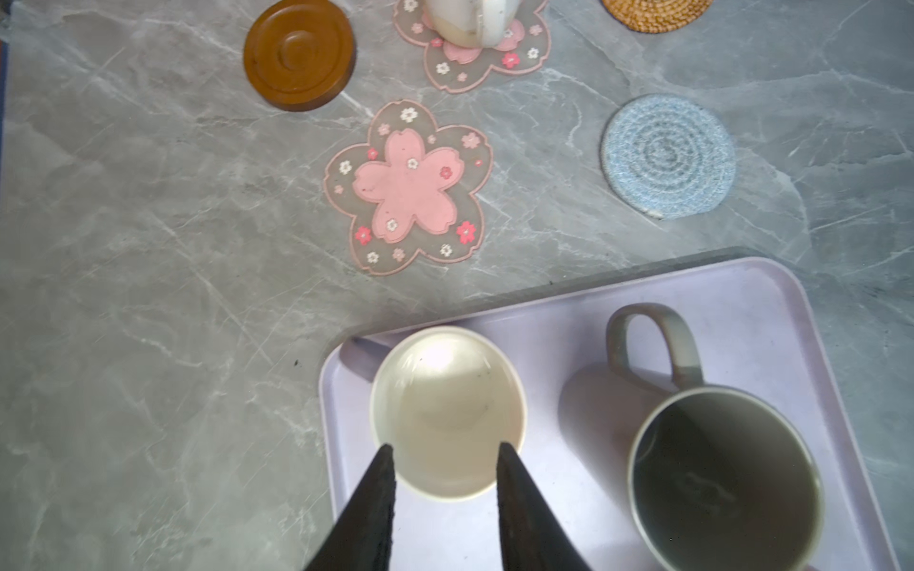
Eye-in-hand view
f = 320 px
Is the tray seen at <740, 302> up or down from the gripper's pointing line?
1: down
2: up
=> 1: down
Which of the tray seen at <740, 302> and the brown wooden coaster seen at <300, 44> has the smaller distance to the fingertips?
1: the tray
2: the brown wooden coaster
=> 1: the tray
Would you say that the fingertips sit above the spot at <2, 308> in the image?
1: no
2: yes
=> 1: no
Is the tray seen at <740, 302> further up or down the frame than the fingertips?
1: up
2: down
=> 1: up
